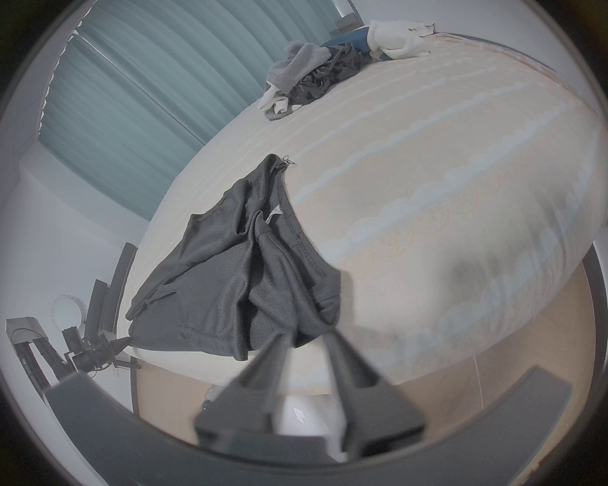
What's the z-distance of pixel (293, 268) from the camera?
Answer: 119 mm.
If you measured from the camera, would pixel (180, 145) or pixel (362, 152) be closer?
Answer: Pixel (362, 152).
Which object has the greater depth, pixel (218, 336) or pixel (251, 131)?
Answer: Pixel (251, 131).
Which is closer: pixel (338, 309), pixel (344, 122)?
Answer: Pixel (338, 309).
How far from pixel (362, 152) is pixel (338, 309)?
Answer: 146 mm.
